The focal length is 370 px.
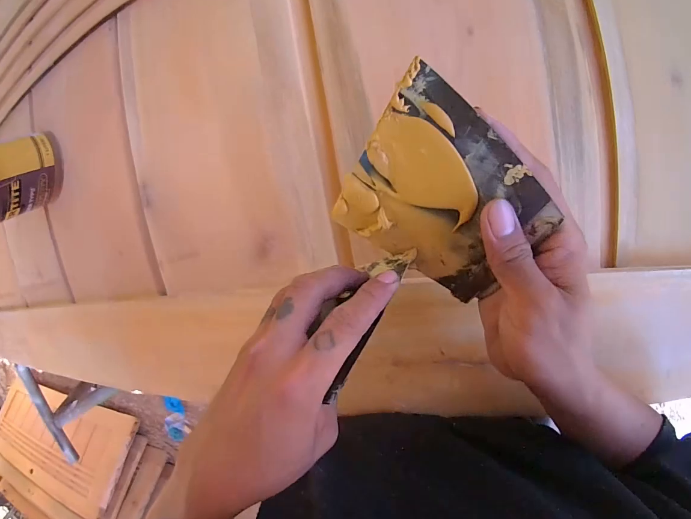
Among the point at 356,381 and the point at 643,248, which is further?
the point at 356,381

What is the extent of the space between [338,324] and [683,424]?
1.928 m

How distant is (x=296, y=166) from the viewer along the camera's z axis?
0.289 meters

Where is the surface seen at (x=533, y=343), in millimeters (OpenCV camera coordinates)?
(87, 37, 152)

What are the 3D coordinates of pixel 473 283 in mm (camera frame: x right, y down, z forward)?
(74, 13, 204)

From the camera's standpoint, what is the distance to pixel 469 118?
152mm

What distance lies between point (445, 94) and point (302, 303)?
122mm

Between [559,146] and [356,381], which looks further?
[356,381]

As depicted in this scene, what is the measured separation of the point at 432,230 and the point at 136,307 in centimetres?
37.1

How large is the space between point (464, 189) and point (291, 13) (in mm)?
210

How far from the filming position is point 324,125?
274 millimetres

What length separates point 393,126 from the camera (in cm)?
17.1

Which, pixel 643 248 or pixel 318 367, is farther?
pixel 643 248

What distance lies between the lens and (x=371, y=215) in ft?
0.692

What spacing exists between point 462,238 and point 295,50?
198 millimetres

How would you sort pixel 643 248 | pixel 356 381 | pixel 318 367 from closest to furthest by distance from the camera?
pixel 318 367 → pixel 643 248 → pixel 356 381

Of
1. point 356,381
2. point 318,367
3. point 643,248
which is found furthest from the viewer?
point 356,381

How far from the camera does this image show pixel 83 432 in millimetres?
1804

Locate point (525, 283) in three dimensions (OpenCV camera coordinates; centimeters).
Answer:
(8.1, 0.9, 15.4)

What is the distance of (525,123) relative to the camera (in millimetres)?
230

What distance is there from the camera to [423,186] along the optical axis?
18.3cm

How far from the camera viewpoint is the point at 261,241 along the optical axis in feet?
1.053

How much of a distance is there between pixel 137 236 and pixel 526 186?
0.372 m
